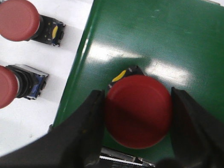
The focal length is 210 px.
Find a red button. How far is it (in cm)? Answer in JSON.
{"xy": [138, 110], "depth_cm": 10.9}
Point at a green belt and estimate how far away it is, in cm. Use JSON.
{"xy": [179, 45], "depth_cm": 18.9}
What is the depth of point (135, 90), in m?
0.111
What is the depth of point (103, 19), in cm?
18.9
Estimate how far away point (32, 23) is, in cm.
18.4
